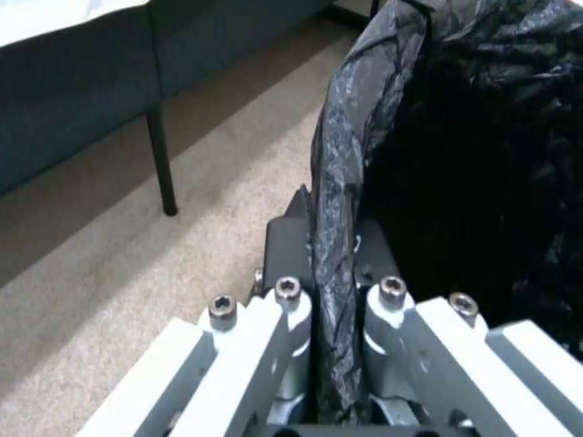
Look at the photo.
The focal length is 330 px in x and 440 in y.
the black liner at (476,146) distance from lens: 17 centimeters
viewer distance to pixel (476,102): 16 centimeters
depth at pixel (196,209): 66 centimeters
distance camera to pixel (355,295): 10 centimeters
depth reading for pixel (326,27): 130 centimeters
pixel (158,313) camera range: 52 centimeters
